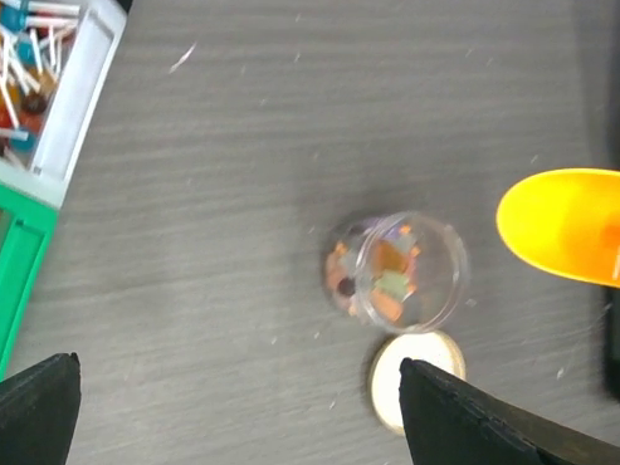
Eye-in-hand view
The gap between the jaw tips and the scoop is about 25.7 centimeters.
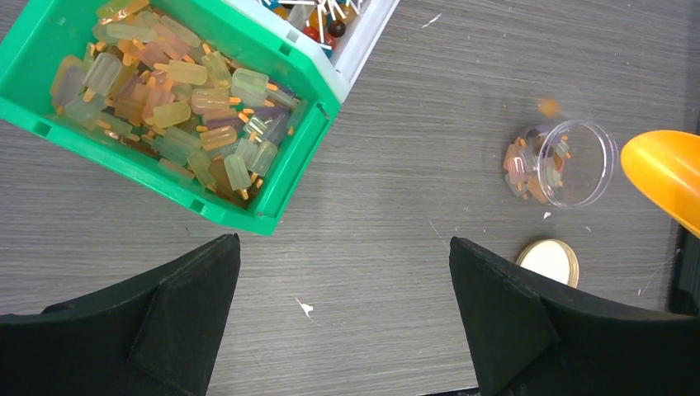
The gap between the jaw tips and the jar lid seen at column 547, row 257 is about 33.4 centimeters.
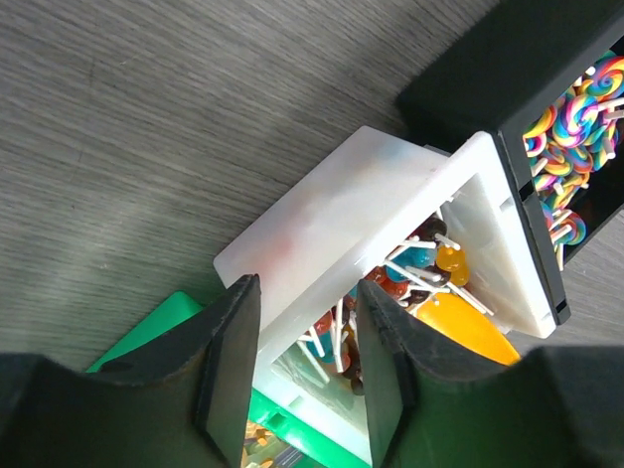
The gap between the jaw tips and the white stick seen at column 315, row 364 is about 6.1 centimeters.
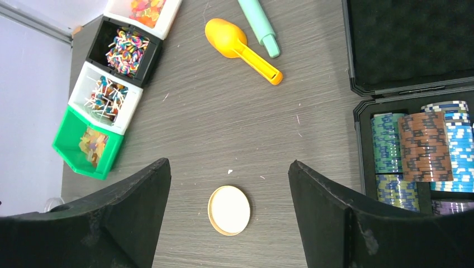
The gap between the jaw tips and the scoop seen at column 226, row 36 is about 36.1 centimeters.
